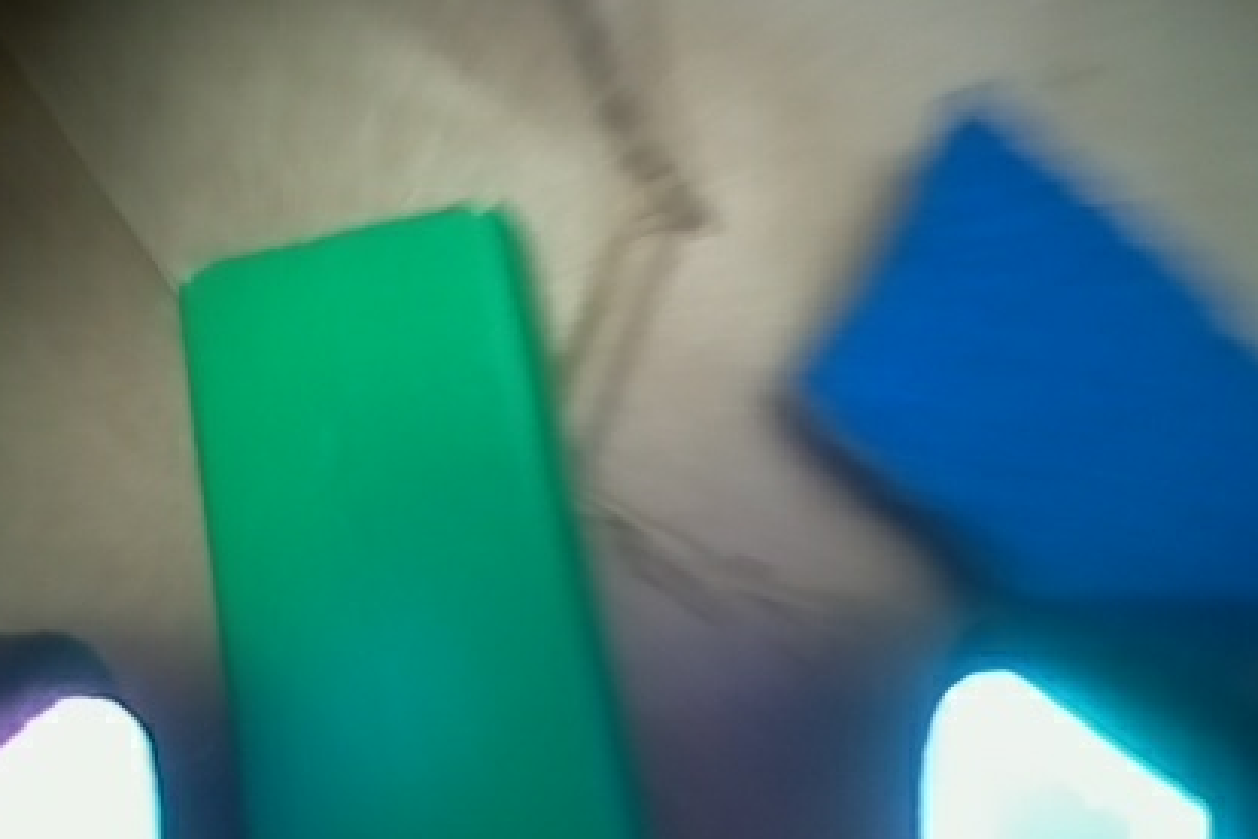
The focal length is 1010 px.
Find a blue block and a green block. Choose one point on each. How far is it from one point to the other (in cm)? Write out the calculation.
Blue block: at (1092, 408), depth ≈ 8.1 cm
Green block: at (408, 612), depth ≈ 7.7 cm
Difference across the image ≈ 5.8 cm
Depth difference = 8.1 - 7.7 = 0.4 cm
Straight-line distance = √(difference across the image² + depth difference²) = √(5.8² + 0.4²) = 5.8 cm
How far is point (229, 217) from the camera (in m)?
0.099
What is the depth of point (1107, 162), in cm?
9.1
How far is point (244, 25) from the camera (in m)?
0.100
